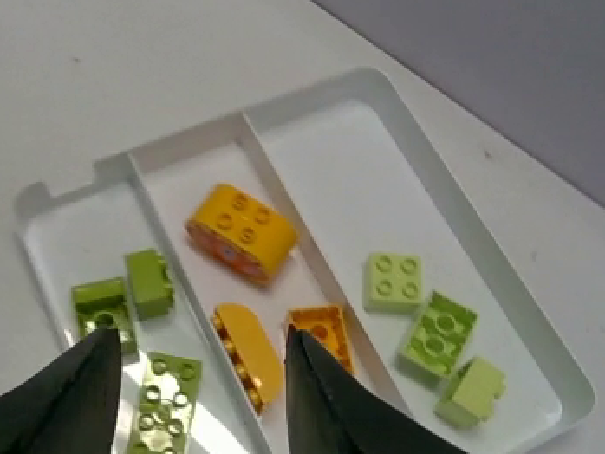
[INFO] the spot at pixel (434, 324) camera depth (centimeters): 42
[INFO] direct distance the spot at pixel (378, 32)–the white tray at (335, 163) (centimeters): 12
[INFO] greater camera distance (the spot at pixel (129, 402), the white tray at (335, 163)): white tray at (335, 163)
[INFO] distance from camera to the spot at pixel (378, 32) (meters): 0.53
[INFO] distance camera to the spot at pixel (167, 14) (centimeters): 52
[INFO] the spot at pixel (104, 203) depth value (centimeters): 44
